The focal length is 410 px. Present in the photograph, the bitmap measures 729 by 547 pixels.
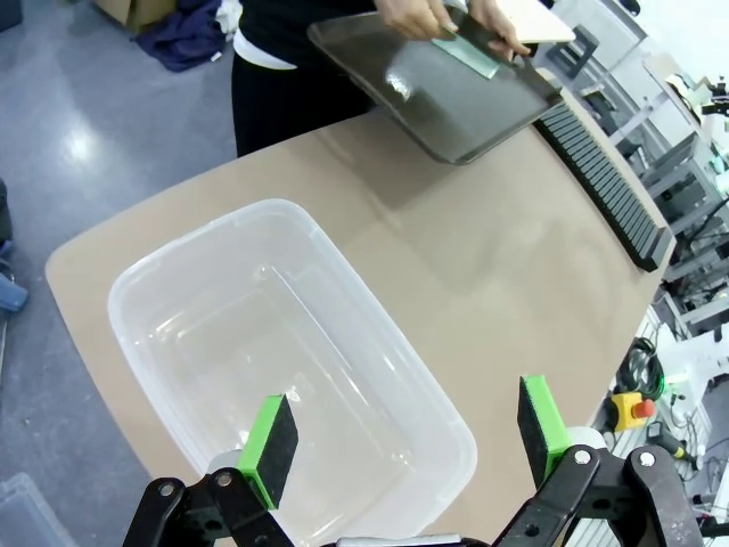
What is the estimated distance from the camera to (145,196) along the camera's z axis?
1411mm

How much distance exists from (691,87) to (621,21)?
1256 mm

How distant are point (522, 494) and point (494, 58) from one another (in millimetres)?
702

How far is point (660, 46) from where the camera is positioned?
2.56 meters

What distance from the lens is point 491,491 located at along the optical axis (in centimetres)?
46.1

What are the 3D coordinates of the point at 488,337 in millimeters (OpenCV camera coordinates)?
(168, 80, 545)

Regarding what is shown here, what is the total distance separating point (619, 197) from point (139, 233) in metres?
0.92

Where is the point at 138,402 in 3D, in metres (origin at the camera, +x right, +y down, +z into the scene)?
(-0.229, 0.124, 0.363)

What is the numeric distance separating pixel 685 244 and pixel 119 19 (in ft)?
12.04

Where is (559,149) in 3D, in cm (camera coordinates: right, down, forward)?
(41.4, -27.6, 78.4)

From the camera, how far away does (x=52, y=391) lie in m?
1.02

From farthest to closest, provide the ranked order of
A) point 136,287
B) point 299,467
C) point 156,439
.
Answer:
point 299,467 → point 156,439 → point 136,287

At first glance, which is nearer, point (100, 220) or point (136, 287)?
point (136, 287)

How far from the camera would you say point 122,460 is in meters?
1.04

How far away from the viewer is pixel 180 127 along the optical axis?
1.58m

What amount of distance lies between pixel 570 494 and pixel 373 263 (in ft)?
1.49

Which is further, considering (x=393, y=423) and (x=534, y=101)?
(x=534, y=101)

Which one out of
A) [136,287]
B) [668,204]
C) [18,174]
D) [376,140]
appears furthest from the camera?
[668,204]

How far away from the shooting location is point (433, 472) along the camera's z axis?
39.2 cm

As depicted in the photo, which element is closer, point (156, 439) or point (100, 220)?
point (156, 439)

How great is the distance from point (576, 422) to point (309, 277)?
1.493ft

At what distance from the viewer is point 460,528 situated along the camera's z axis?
43.0 cm

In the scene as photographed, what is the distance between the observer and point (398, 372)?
400 mm
